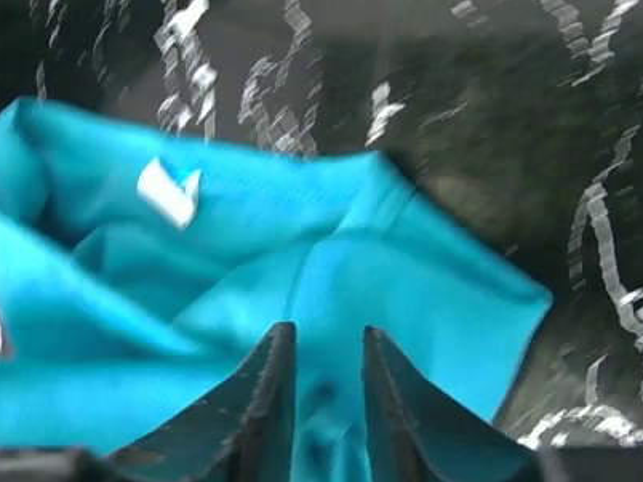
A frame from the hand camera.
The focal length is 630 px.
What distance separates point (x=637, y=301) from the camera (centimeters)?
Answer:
15.4 cm
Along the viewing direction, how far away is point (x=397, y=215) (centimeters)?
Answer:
17.4 cm
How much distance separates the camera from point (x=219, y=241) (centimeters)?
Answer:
21.5 cm
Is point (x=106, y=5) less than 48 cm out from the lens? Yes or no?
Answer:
yes
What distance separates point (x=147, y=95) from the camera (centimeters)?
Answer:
23.3 cm
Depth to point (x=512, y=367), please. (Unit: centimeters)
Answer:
16.4 cm
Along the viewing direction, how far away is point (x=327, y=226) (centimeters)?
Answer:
19.3 cm
